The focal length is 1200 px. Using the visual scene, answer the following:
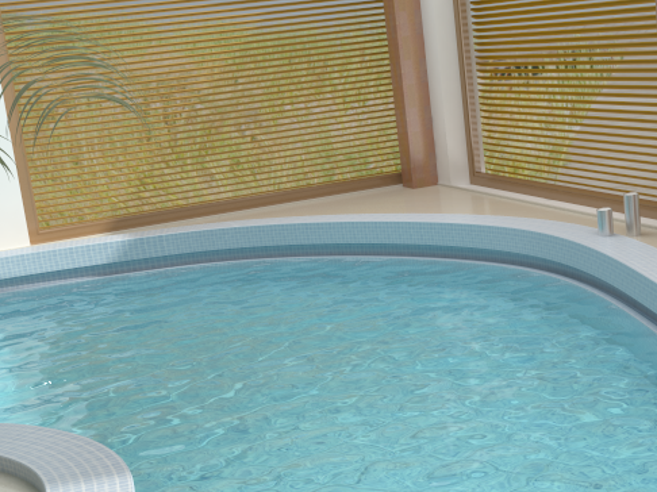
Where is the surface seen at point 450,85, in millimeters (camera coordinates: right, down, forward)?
(1284, -1673, 12591)

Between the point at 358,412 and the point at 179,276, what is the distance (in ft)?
15.7

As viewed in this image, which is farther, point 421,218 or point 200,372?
point 421,218

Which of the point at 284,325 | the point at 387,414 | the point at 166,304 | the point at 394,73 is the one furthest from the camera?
the point at 394,73

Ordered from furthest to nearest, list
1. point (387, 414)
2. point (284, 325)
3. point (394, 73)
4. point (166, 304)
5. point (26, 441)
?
point (394, 73) > point (166, 304) > point (284, 325) > point (387, 414) > point (26, 441)

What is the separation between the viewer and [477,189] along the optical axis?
12.3 metres

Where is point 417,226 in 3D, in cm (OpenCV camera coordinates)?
(77, -17, 1042)

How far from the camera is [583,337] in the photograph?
7430 millimetres

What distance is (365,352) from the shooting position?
25.3ft

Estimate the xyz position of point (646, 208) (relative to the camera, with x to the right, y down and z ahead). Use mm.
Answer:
(2599, -304, 9692)

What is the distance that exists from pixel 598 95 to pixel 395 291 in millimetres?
2829

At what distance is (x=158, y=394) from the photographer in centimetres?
736

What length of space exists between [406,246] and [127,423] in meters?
4.36

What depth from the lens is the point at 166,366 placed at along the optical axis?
26.1ft

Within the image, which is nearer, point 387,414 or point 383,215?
point 387,414

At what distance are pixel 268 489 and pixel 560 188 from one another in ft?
20.3

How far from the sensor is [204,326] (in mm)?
8964

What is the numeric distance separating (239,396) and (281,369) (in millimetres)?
529

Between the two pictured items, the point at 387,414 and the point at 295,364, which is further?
the point at 295,364

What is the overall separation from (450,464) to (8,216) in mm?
7443

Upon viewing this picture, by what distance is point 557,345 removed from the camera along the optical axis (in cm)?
732

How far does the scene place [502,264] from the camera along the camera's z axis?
982 cm

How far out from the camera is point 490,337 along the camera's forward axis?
770 cm
